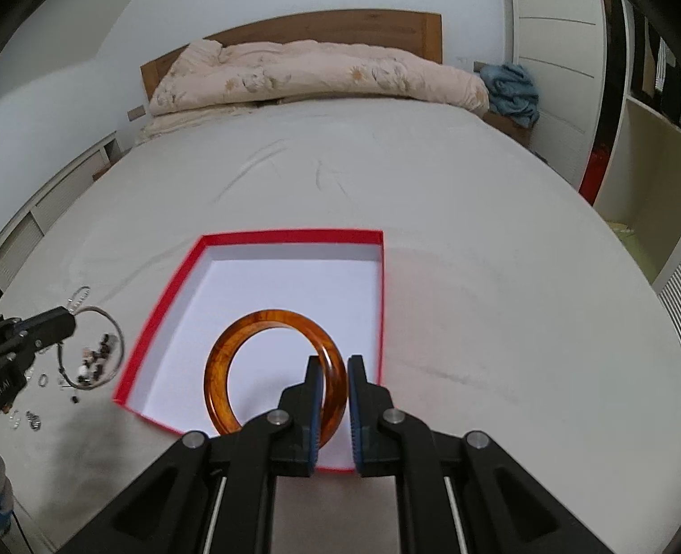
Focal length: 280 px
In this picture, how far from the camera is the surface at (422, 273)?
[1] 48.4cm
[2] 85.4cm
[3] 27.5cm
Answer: 3
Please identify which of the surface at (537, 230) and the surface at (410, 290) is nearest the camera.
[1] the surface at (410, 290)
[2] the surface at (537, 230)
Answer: 1
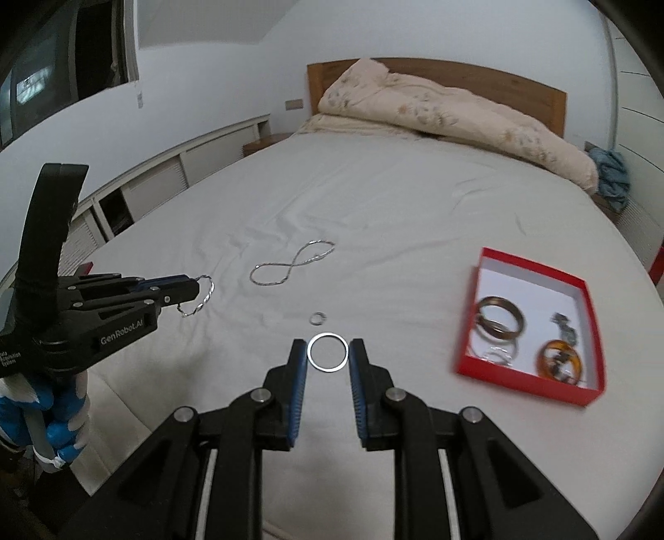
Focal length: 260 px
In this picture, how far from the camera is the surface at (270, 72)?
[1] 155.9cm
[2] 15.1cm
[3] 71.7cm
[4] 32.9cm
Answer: 1
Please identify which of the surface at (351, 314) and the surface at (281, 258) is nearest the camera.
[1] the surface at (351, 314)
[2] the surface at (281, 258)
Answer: 1
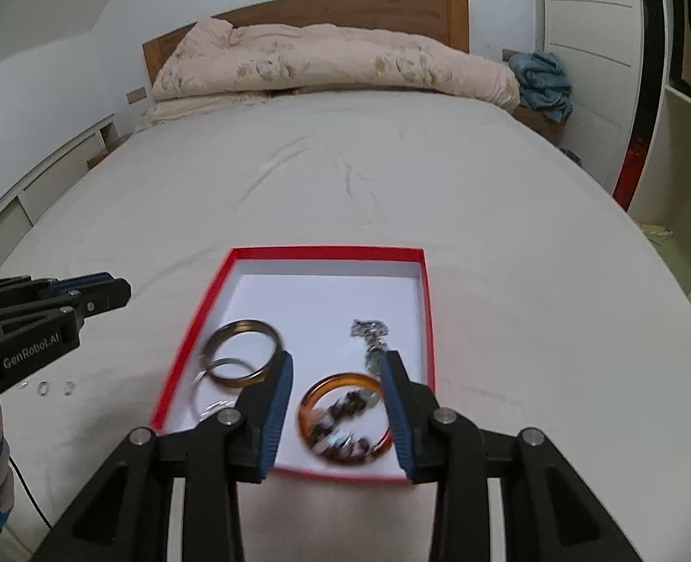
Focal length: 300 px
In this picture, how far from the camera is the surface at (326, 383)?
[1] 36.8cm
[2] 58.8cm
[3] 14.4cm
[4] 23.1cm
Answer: 4
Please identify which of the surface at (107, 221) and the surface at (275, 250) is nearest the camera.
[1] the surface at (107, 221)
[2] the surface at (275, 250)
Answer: 2
